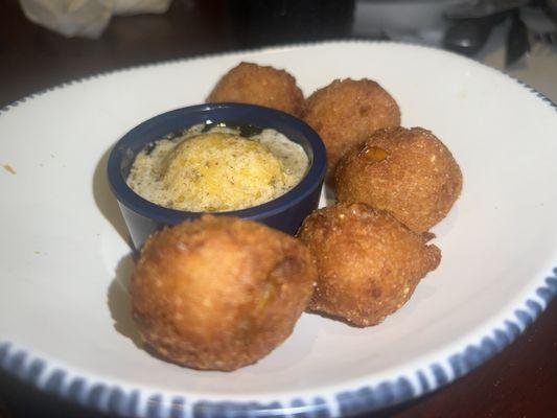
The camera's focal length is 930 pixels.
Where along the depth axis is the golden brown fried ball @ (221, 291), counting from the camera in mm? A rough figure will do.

~238 mm

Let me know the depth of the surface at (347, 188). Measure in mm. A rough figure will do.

~301 mm

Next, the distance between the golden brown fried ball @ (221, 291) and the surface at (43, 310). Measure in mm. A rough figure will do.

~60 mm

